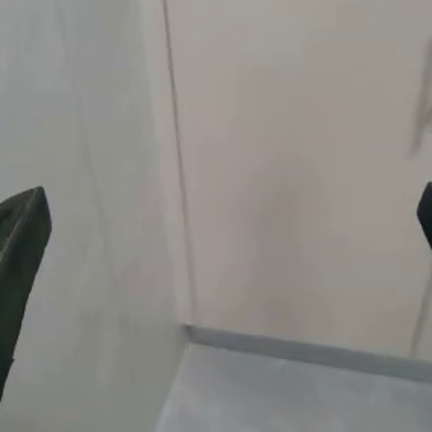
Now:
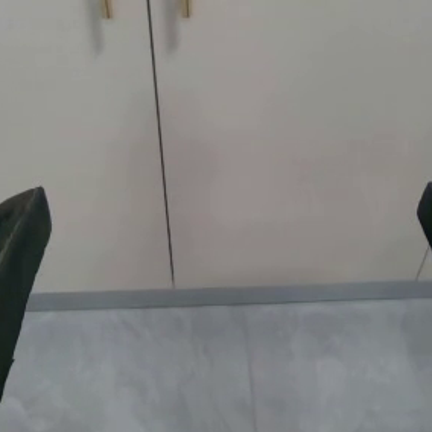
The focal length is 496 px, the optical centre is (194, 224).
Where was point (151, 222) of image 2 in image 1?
[411, 294]
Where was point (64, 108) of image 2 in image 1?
[370, 192]
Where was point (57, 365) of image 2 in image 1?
[292, 408]
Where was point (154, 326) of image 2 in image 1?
[379, 389]
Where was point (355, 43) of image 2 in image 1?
out of view
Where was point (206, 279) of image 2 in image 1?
out of view
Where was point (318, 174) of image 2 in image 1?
out of view
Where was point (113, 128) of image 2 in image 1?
[405, 212]
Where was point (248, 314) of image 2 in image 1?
out of view
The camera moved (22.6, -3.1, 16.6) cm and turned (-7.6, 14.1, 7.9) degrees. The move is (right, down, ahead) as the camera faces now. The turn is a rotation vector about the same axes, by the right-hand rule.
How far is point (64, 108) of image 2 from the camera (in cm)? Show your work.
Same point in image 1: (370, 192)
Lens distortion: small
With the camera's turn undone = (370, 192) rotated by (7.6, -14.1, -7.9) degrees = (233, 113)
Parallax in x = 233 - 64 = 169 px
Pixels from centre = 233 - 194 = 39 px
Depth = (focal length × move right - pixels from centre × move ahead) / parallax = (496 × 22.6 - 39 × 16.6) / 169 = (11209.6 - 647.4) / 169 = 10562.2 / 169 = 62.5 cm
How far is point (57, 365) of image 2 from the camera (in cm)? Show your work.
Same point in image 1: (292, 408)
Lens distortion: small
With the camera's turn undone = (292, 408) rotated by (7.6, -14.1, -7.9) degrees = (186, 327)
Parallax in x = 186 - 57 = 129 px
Pixels from centre = 186 - 194 = -8 px
Depth = (focal length × move right - pixels from centre × move ahead) / parallax = (496 × 22.6 - (-8) × 16.6) / 129 = (11209.6 - (-132.8)) / 129 = 11342.4 / 129 = 87.9 cm
